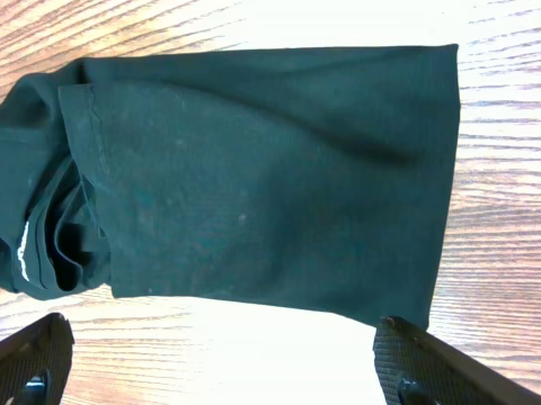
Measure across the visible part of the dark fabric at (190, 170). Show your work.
Actual span ≈ 16.8 cm
Edges: (184, 295), (196, 54)
Span in the image = √((196 - 184)² + (295 - 54)²) = 241 px
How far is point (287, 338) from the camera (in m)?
0.275
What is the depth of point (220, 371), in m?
0.306
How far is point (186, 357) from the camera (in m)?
0.315
